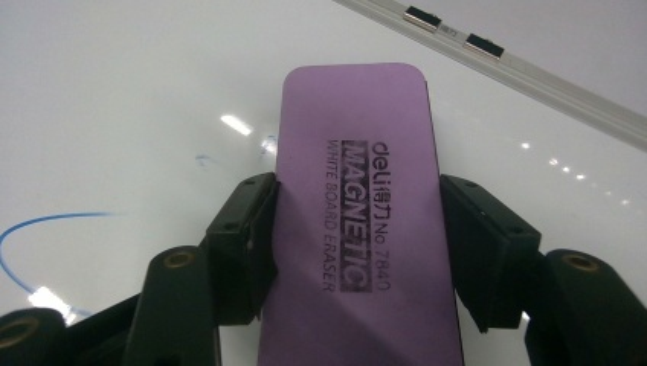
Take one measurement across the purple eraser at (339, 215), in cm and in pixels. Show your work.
True span ≈ 4.2 cm
Opposite edges: (276, 215), (441, 215)
Apparent span = 441 - 276 = 165 px
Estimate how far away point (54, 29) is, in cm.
16.1
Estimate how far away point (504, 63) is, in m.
0.16
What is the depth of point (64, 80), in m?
0.15
